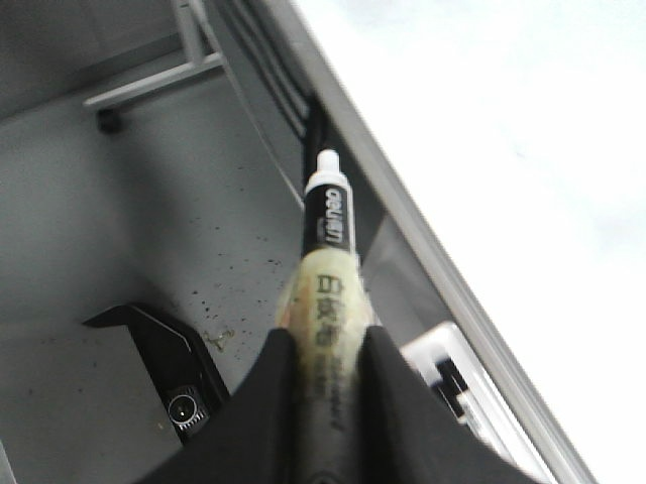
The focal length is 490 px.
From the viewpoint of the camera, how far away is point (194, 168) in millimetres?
1275

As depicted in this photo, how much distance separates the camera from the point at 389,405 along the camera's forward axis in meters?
0.081

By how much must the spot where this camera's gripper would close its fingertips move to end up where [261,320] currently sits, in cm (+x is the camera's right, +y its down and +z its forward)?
(-15.0, 17.1, 101.4)

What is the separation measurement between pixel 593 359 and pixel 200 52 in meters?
1.215

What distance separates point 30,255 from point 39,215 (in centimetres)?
10.4

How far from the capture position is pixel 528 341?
0.928 ft

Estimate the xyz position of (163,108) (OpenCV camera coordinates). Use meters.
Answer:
(-0.443, -0.333, 1.342)

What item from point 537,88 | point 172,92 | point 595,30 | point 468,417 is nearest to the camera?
point 595,30

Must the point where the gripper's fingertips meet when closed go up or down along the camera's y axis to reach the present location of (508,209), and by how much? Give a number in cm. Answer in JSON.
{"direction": "up", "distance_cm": 4.5}

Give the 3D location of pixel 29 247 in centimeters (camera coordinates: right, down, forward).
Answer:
(-71.9, 3.8, 120.7)

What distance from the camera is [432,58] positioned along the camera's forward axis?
11.87 inches

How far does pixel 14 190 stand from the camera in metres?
1.257

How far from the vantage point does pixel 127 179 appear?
1.267 meters

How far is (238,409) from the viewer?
0.263 ft

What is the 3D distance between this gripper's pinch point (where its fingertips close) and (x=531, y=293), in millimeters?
198

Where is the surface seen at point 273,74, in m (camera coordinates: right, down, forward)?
(-0.063, -0.184, 0.578)

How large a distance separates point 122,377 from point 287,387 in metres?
0.818

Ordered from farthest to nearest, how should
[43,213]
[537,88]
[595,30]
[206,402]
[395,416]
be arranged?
[43,213]
[206,402]
[537,88]
[595,30]
[395,416]

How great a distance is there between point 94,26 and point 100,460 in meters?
1.006

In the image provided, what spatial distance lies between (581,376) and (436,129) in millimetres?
161

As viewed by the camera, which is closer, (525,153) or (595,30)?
(595,30)

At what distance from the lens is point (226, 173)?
126.8 centimetres

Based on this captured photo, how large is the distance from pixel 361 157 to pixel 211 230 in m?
0.928

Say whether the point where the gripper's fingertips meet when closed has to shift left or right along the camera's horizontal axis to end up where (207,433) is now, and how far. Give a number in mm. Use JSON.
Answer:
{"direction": "left", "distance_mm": 18}

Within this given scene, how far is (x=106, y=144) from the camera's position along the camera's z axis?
1.302 m

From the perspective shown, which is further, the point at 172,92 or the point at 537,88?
the point at 172,92

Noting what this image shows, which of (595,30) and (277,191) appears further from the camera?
(277,191)
